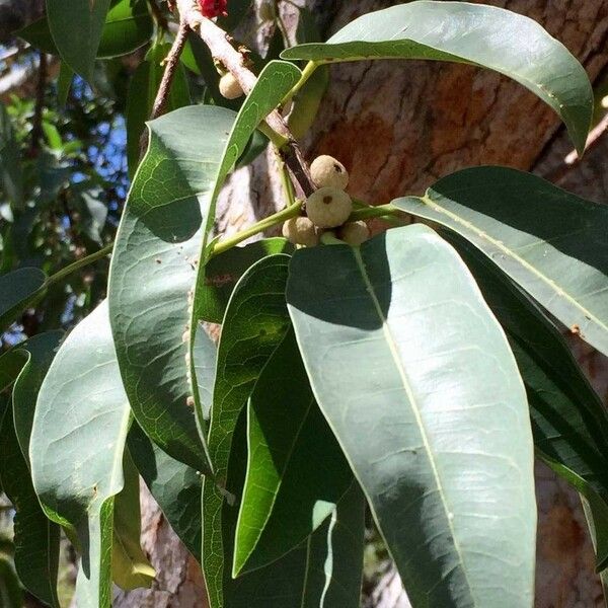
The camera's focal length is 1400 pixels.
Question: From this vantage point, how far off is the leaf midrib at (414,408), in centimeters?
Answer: 29.1

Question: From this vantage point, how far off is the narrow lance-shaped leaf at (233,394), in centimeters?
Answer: 34.2

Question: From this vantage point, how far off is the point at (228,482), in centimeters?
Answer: 34.8

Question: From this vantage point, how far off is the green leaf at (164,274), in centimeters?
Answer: 31.7

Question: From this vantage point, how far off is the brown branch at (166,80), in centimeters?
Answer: 41.3

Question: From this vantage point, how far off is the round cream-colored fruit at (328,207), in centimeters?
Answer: 33.4

